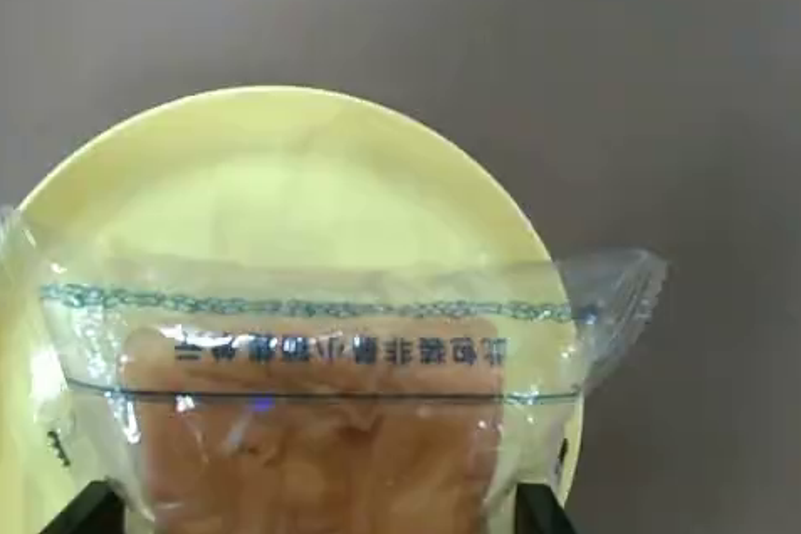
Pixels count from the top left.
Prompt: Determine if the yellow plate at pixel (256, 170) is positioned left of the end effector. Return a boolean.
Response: True

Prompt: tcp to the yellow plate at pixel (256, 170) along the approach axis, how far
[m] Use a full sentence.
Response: In the pointing direction, the distance still to close between the jaws and the yellow plate at pixel (256, 170) is 0.059 meters.

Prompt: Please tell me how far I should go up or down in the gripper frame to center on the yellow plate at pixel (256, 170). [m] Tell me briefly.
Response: Move 0.078 meters up.

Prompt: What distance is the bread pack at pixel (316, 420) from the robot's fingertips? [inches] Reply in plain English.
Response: Straight-line range from the fingertips to the bread pack at pixel (316, 420): 1.2 inches.

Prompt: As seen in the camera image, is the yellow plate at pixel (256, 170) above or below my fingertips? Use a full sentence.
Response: The yellow plate at pixel (256, 170) appears above the fingertips in the camera image.

